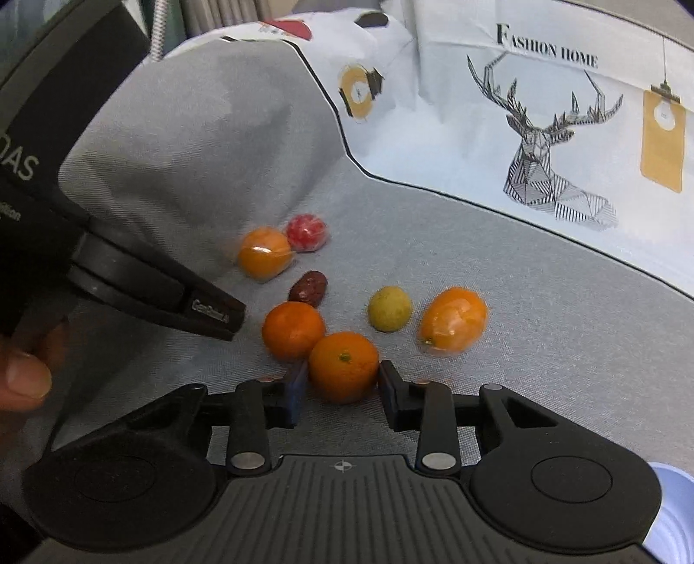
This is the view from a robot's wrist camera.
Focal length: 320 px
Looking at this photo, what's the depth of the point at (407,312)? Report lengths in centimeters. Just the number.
19.4
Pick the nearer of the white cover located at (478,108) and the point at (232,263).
point at (232,263)
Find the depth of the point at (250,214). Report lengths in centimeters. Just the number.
25.8
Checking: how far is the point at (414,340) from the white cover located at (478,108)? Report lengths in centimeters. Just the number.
29.9
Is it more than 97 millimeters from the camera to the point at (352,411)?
yes
